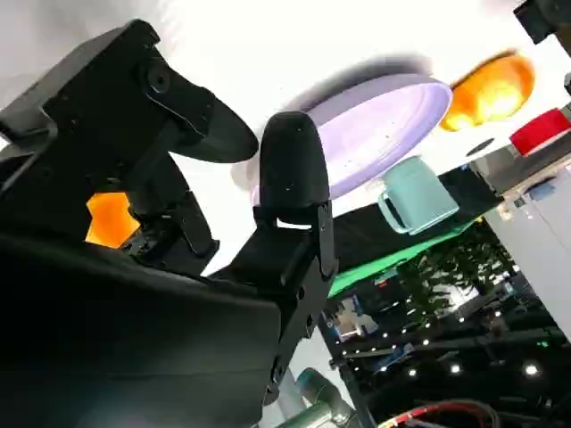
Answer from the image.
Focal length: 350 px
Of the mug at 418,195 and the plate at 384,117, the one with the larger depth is the mug.
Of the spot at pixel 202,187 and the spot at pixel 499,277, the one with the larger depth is the spot at pixel 499,277.
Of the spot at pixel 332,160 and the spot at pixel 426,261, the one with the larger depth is the spot at pixel 426,261.
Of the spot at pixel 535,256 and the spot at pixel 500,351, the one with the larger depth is the spot at pixel 500,351.
